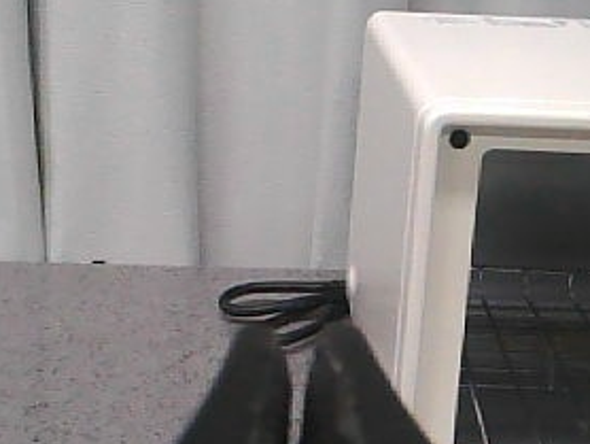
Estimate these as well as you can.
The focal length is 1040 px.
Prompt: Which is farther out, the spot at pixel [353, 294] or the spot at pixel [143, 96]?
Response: spot at pixel [143, 96]

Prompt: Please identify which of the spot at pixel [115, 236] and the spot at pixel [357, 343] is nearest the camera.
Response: spot at pixel [357, 343]

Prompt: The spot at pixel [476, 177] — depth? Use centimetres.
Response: 40.9

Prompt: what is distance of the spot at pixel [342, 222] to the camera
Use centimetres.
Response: 73.0

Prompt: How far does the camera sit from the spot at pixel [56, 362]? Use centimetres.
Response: 61.3

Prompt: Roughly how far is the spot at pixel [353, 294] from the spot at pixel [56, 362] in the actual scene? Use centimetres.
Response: 17.5

